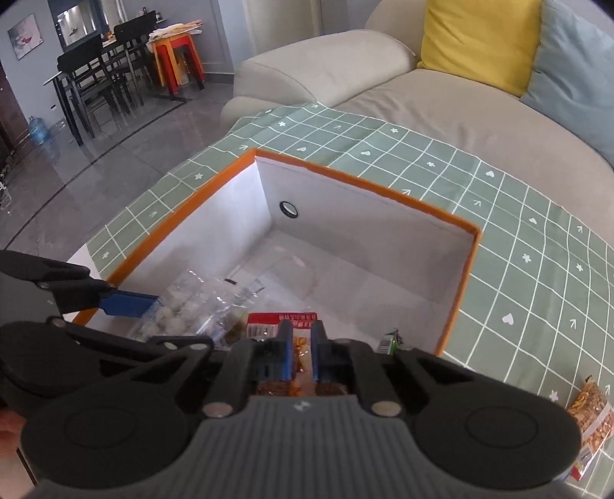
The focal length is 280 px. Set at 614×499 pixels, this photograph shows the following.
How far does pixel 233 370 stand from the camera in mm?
73

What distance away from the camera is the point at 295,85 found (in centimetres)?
57.9

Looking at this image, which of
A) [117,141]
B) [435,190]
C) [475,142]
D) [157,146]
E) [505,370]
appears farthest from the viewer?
[117,141]

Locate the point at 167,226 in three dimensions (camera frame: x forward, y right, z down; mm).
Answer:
(211, -108, -25)

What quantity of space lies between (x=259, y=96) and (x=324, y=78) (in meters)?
0.17

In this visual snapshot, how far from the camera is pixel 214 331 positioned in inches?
7.07

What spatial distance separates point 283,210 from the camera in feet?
1.01

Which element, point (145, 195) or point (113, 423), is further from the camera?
point (145, 195)

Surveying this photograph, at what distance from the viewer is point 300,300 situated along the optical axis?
0.944 ft

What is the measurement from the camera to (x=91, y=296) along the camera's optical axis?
0.15 metres

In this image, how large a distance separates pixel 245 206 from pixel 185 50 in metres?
2.33

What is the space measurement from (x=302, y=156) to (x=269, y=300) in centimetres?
25.9

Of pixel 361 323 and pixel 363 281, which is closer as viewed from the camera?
pixel 361 323

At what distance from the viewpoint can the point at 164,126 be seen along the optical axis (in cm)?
163.3

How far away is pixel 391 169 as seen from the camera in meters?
0.40

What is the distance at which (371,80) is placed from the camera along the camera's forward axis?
660 mm

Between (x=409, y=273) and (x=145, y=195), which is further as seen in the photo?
(x=145, y=195)

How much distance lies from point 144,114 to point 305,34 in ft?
5.34

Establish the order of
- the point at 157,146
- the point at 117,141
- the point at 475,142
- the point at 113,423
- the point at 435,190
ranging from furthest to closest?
1. the point at 117,141
2. the point at 157,146
3. the point at 475,142
4. the point at 435,190
5. the point at 113,423

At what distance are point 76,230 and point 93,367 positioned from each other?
5.047ft

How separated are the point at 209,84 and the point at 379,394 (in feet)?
8.52

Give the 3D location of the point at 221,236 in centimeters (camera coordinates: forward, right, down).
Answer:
(27.4, -7.9, -2.2)

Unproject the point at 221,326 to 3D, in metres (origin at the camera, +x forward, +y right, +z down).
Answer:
(0.182, -0.053, 0.045)
